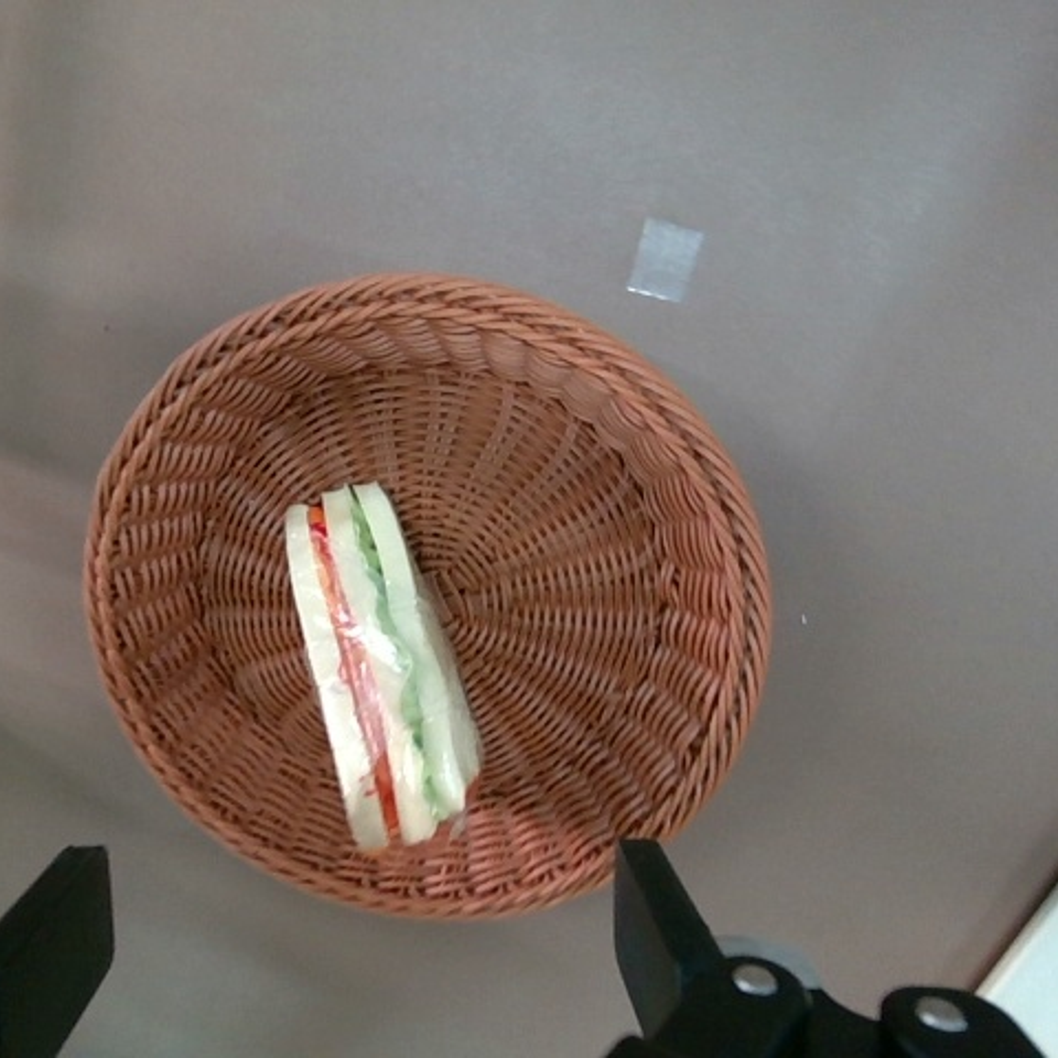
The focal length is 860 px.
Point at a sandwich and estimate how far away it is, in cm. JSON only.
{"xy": [402, 732], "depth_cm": 32.3}
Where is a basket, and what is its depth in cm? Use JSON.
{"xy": [578, 516], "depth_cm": 38.4}
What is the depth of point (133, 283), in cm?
39.4
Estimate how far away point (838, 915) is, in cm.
44.6
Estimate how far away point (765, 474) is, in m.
0.384
